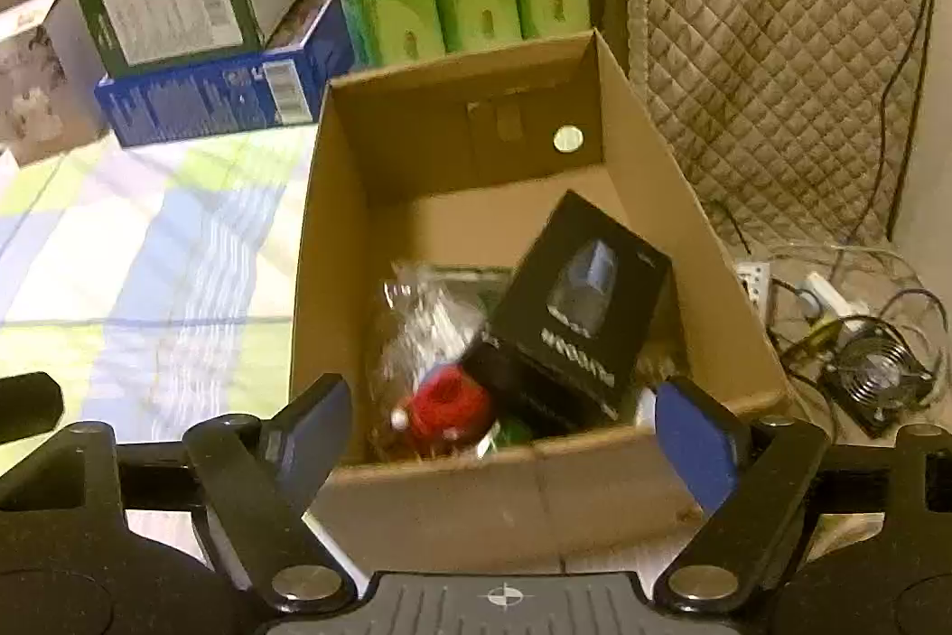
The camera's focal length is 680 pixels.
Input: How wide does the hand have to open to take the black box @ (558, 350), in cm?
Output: Something like 7.8 cm.
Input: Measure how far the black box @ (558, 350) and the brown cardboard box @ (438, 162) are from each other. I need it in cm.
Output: Around 26.5 cm, point to point.
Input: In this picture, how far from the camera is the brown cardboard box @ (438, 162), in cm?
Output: The camera is 55.4 cm from the brown cardboard box @ (438, 162).
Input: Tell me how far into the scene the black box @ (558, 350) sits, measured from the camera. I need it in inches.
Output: That's 13.0 in.
